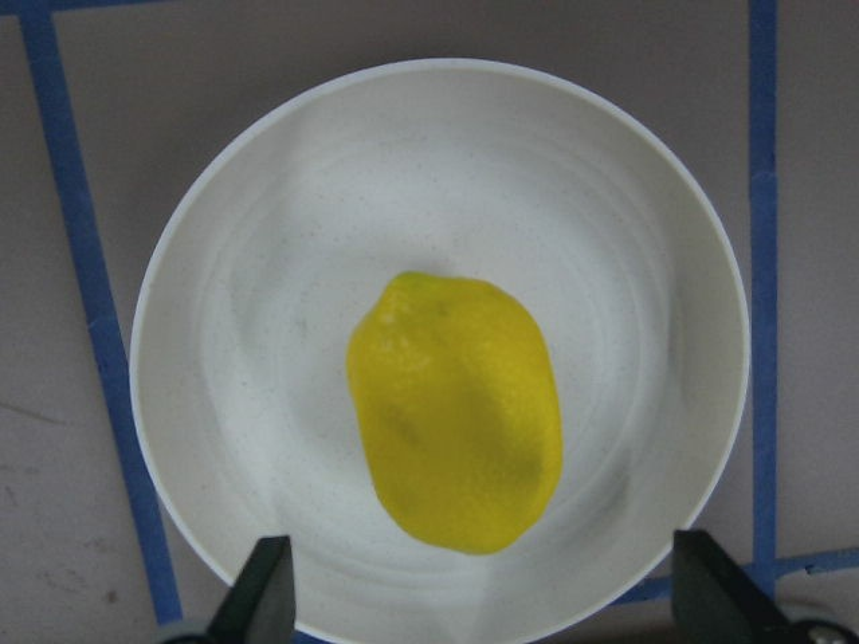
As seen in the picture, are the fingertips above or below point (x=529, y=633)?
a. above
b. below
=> a
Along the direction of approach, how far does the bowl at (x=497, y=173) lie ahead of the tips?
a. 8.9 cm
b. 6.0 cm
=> b
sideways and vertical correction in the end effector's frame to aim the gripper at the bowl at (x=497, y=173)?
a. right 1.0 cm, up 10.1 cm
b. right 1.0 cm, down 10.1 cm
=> a
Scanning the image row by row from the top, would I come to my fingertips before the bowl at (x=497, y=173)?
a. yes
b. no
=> b
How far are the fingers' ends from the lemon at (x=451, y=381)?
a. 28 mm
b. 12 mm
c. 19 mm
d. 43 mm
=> d
